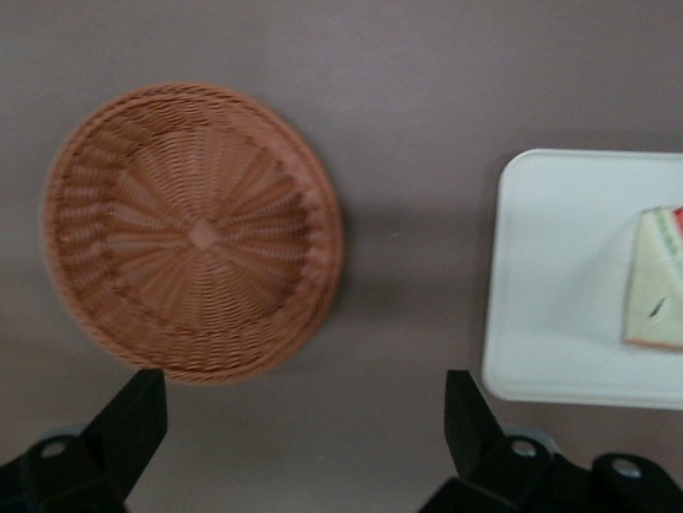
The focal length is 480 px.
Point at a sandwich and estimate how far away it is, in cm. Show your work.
Position in the image: (676, 282)
Edge pixels: (678, 207), (678, 351)
Apparent span = 351 - 207 = 144 px
Real span ≈ 13.8 cm
Distance from the camera = focal length × real span / apparent span = 480 × 13.8 / 144 = 46.0 cm
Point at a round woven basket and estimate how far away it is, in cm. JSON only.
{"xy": [195, 231], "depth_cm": 49.1}
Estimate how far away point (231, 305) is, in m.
0.501
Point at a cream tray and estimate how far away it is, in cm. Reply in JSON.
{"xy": [563, 293], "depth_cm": 48.9}
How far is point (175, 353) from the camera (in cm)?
49.2
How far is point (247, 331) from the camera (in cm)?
50.4
